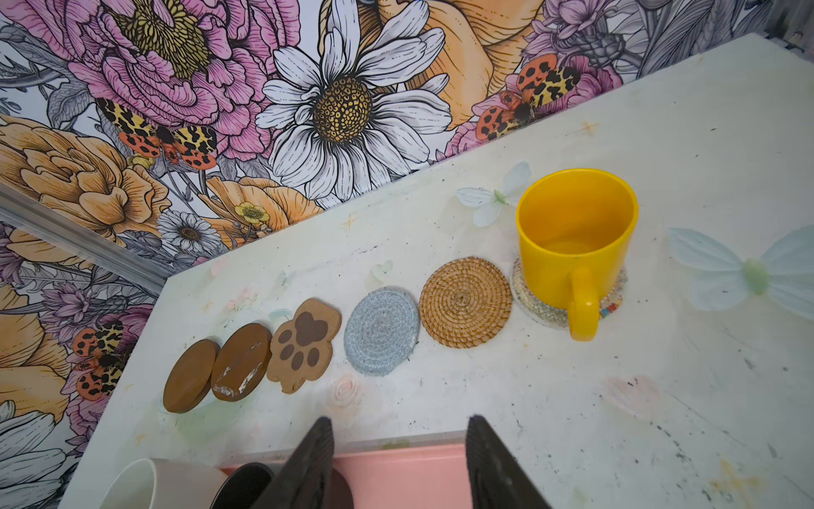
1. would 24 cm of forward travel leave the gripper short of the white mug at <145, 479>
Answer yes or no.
no
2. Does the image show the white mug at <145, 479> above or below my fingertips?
below
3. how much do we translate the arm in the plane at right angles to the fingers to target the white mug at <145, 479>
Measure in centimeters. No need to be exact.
26 left / 22 down
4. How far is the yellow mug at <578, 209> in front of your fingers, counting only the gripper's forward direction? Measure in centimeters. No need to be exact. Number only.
19
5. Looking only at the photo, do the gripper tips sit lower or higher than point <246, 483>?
higher
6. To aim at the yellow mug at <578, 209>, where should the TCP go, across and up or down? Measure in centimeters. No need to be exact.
17 right / 2 up
